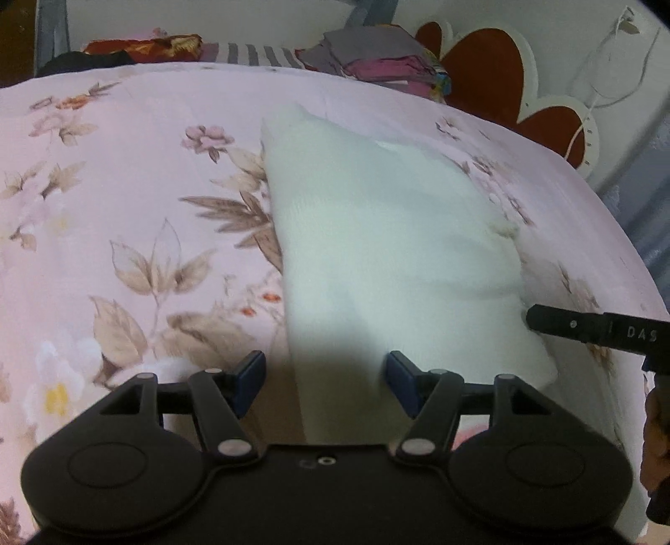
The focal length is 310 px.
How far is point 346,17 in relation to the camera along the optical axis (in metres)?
1.334

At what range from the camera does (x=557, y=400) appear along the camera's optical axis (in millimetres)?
202

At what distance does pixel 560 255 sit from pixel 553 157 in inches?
22.85

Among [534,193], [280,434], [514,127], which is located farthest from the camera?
[514,127]

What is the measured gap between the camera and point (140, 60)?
2.439 ft

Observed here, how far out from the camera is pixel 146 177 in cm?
20.4

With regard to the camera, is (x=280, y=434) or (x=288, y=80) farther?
(x=288, y=80)

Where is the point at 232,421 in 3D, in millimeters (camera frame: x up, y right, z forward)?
(-34, -24, 70)

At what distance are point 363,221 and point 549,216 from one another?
416 mm

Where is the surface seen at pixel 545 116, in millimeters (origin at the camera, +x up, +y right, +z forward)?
(653, 844, 863)

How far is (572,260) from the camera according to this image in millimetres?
357

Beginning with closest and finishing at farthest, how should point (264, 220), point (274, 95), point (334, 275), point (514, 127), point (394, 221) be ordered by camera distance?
point (334, 275) < point (394, 221) < point (264, 220) < point (274, 95) < point (514, 127)

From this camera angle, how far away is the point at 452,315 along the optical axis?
181 mm

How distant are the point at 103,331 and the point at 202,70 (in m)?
0.401

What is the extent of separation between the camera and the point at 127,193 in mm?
190

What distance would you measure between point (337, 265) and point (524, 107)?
4.361ft

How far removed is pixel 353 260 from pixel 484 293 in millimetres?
102

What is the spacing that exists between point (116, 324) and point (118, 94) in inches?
12.33

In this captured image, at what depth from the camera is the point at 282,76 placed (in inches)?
15.14

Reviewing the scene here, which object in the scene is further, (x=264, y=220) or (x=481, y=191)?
(x=481, y=191)

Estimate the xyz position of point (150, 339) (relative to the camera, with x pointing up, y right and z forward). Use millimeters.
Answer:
(-29, -92, 141)

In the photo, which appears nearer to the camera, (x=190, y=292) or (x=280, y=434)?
(x=280, y=434)

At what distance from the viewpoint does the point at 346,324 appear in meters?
0.153
